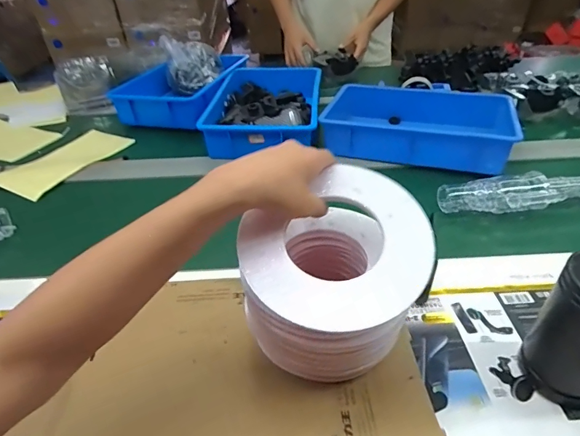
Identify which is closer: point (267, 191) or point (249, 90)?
point (267, 191)

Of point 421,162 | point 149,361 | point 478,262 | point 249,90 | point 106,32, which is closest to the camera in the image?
point 149,361

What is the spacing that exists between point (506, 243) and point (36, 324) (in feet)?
2.406

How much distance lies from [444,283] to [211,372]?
0.367 metres

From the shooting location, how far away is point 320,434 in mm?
445

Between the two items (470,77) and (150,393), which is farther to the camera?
(470,77)

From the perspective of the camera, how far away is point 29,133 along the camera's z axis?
1.108 meters

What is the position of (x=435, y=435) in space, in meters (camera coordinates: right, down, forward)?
(0.159, 0.238, 0.442)

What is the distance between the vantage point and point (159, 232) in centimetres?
34.1

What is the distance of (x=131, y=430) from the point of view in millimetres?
464

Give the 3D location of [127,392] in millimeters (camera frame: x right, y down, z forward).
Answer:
(-204, 218, 497)

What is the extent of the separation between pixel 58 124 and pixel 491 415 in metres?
1.243

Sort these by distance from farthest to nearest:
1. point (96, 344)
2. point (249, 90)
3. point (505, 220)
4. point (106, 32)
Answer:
point (106, 32) → point (249, 90) → point (505, 220) → point (96, 344)

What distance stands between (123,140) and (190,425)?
81.3 cm

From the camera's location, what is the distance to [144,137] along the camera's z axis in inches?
42.32

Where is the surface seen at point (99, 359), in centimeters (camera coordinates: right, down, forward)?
(-25.2, 18.7, 52.2)

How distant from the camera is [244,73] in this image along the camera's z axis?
3.848ft

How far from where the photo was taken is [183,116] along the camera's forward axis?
3.389ft

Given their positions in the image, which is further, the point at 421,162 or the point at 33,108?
the point at 33,108

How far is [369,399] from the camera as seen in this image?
1.556 feet

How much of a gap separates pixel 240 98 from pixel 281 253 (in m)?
0.803

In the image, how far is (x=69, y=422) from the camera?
46.6cm

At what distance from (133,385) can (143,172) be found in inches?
21.51
